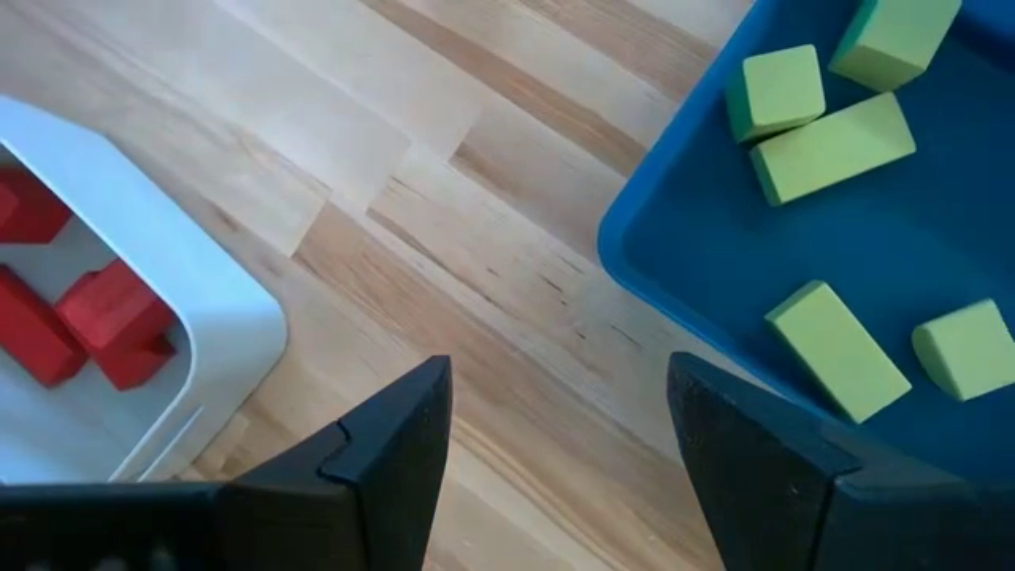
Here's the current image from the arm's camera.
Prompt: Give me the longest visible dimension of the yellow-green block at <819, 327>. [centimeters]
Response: 6.4

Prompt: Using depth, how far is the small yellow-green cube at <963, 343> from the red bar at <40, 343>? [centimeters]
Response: 45.8

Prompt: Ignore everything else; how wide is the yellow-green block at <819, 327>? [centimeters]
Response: 2.9

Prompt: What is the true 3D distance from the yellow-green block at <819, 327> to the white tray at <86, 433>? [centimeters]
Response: 39.1

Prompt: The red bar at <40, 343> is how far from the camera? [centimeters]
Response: 27.6

